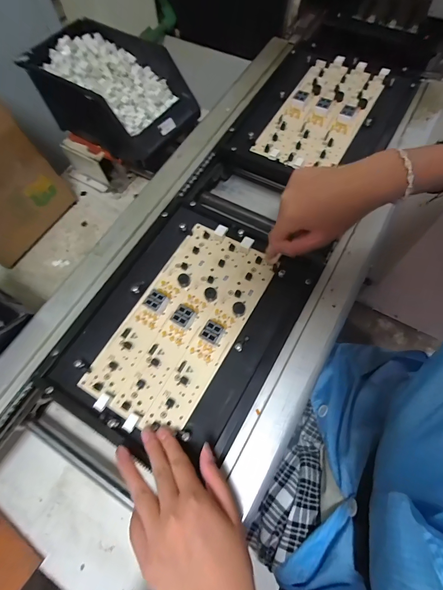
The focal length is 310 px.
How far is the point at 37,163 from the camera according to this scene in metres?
0.51

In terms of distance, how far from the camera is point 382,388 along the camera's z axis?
446mm

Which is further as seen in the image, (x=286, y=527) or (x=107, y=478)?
(x=286, y=527)

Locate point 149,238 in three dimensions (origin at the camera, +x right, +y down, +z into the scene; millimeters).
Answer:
(-100, -78, 432)

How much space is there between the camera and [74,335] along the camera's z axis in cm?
38.4

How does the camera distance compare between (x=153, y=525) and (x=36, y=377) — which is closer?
(x=153, y=525)

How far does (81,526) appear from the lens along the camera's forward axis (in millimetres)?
397

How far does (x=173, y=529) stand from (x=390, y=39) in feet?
2.84

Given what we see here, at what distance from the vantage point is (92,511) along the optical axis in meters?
0.41

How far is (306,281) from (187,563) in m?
0.30

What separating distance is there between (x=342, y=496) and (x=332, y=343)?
0.21 metres

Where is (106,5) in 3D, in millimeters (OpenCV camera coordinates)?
(-297, -745, 799)

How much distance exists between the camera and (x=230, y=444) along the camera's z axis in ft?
1.06

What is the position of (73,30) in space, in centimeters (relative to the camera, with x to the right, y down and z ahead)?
(-25.5, -45.5, 53.3)

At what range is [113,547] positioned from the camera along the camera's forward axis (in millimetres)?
383

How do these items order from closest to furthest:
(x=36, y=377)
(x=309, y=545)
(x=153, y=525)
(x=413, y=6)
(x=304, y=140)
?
(x=153, y=525) → (x=36, y=377) → (x=309, y=545) → (x=304, y=140) → (x=413, y=6)

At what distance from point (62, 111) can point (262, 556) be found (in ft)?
2.60

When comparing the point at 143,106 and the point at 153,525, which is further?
the point at 143,106

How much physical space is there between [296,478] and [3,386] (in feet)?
1.37

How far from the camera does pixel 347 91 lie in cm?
54.0

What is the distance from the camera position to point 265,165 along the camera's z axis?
49.2 centimetres

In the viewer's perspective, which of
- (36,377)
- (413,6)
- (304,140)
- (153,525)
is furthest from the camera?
(413,6)

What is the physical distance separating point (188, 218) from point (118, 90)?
0.28 meters
